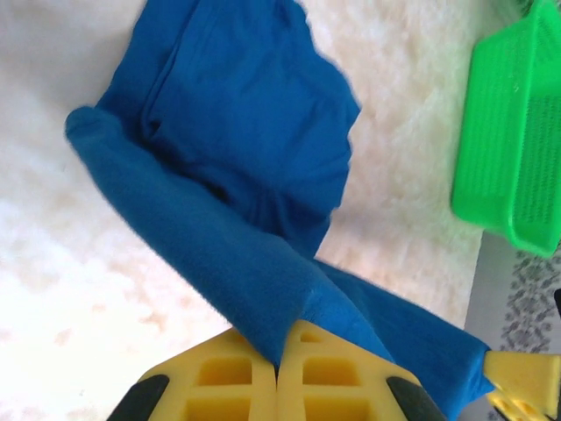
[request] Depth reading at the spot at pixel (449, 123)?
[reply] Around 0.537 m
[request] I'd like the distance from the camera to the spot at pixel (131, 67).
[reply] Around 0.242 m
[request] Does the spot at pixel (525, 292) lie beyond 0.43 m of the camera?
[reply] Yes
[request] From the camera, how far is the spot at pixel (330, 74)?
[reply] Around 0.353 m
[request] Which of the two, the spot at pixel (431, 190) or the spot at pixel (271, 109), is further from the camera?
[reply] The spot at pixel (431, 190)
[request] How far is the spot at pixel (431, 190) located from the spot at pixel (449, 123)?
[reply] Around 0.116 m
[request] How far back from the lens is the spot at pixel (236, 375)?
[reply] Around 0.073 m
